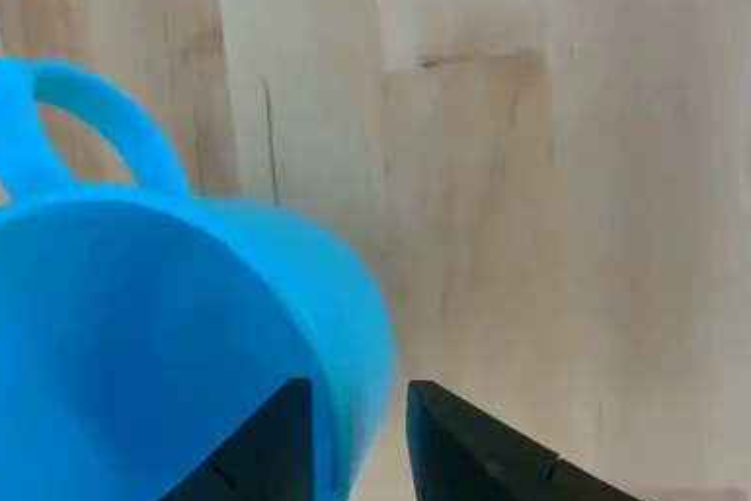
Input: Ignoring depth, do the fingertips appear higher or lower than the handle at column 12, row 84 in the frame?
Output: lower
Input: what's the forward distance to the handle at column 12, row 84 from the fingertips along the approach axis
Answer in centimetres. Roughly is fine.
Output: 3
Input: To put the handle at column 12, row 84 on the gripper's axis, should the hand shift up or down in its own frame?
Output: up
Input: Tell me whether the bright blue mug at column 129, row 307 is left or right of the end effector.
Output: left
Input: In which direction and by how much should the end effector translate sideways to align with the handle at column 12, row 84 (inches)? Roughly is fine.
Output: left: 3
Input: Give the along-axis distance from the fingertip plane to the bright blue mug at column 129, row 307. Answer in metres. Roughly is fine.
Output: 0.06
